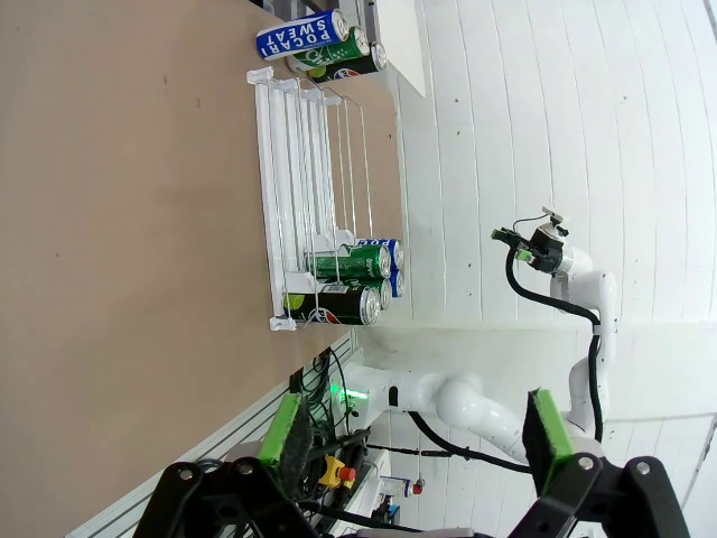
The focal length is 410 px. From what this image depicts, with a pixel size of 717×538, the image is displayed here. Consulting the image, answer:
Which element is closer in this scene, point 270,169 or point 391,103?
point 270,169

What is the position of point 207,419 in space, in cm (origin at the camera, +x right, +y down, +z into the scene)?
(-18.5, 18.1, 45.6)

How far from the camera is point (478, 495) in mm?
2134

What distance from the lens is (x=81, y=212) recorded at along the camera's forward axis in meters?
0.30

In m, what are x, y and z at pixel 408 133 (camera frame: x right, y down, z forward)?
(0.271, -0.739, 2.062)

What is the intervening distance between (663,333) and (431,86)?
1783mm

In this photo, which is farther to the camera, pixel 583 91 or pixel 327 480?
pixel 583 91

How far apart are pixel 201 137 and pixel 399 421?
214.0 centimetres

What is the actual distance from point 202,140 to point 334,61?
0.28 m

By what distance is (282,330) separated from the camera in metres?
0.62

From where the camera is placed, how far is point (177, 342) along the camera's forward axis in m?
0.42

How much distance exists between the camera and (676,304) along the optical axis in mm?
1617

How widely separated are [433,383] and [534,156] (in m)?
1.33

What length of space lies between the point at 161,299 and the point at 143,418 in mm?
129

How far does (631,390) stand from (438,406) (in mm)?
1487

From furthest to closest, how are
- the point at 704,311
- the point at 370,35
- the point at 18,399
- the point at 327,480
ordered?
1. the point at 704,311
2. the point at 370,35
3. the point at 327,480
4. the point at 18,399

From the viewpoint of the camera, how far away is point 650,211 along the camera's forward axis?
1.61 m

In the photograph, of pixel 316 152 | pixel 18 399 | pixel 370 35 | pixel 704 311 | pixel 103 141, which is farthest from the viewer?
pixel 704 311

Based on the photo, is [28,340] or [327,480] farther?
[327,480]

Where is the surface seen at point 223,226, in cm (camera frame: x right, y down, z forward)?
(-16.9, -5.8, 49.1)

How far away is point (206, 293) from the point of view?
46.5cm

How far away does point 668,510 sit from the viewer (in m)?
0.07

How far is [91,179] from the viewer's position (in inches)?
12.29
